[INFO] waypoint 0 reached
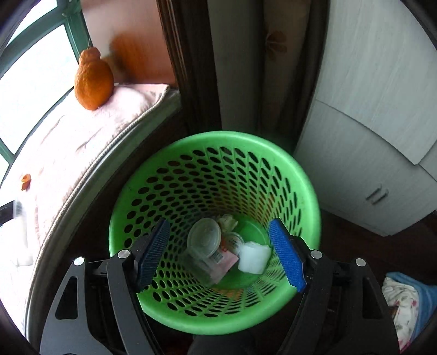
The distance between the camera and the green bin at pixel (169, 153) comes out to twenty-six centimetres.
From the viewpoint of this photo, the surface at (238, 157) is twenty-seven centimetres away.
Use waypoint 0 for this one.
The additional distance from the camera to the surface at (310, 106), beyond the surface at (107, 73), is eleven centimetres.
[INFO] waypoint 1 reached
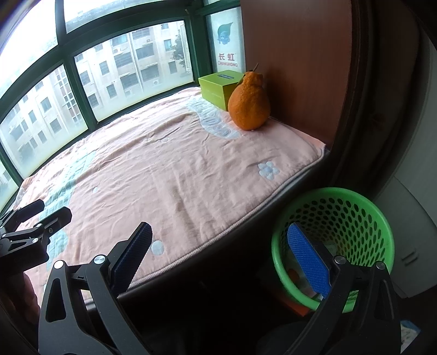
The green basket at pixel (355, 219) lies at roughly thirty centimetres from the camera.
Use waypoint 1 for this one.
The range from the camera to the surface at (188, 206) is twenty-seven centimetres.
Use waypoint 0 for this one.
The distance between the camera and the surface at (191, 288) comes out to twenty-four centimetres.
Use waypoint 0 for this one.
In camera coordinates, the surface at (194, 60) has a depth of twenty-three centimetres.
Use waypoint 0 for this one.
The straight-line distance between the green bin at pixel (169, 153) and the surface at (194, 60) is sixteen centimetres.
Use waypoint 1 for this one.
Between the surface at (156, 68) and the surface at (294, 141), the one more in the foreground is the surface at (294, 141).
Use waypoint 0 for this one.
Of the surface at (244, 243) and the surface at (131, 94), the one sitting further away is the surface at (244, 243).
